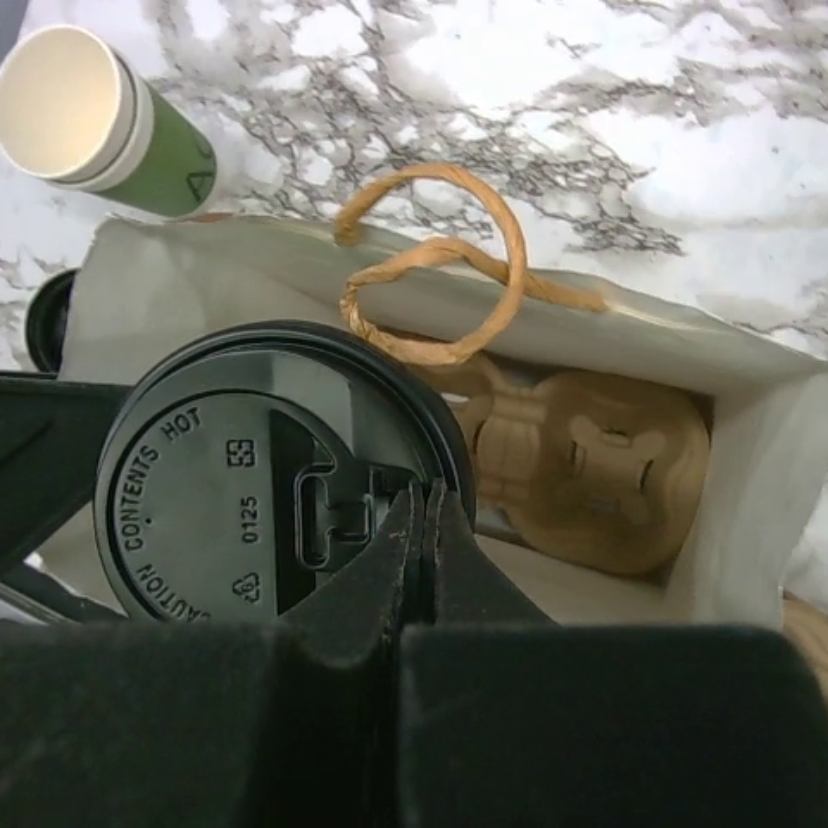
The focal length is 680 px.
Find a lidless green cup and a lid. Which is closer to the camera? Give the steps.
Lidless green cup: at (80, 121), depth ≈ 38.0 cm
Lid: at (259, 456), depth ≈ 14.9 cm
Depths: 14.9 < 38.0
Answer: lid
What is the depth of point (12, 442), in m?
0.181
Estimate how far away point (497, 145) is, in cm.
45.1
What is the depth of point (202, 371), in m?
0.147
